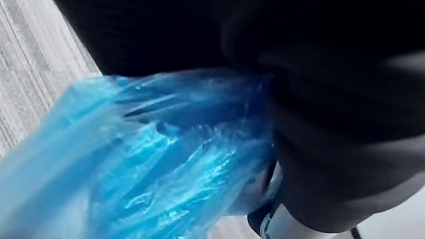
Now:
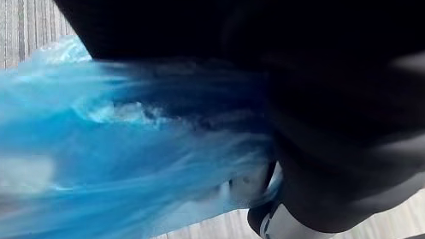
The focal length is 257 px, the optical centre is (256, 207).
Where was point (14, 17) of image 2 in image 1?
out of view
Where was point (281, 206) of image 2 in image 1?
on the gripper
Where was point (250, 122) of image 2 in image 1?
moved
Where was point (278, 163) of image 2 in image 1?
on the gripper
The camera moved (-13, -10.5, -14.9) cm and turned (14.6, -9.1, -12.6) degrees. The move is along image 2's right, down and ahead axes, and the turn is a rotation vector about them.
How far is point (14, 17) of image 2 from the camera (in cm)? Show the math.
In image 1: out of view, so can't triangulate
Depth ≈ 58.4 cm
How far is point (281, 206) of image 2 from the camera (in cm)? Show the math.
In image 1: it moves with the camera, so can't triangulate
Depth ≈ 9.7 cm
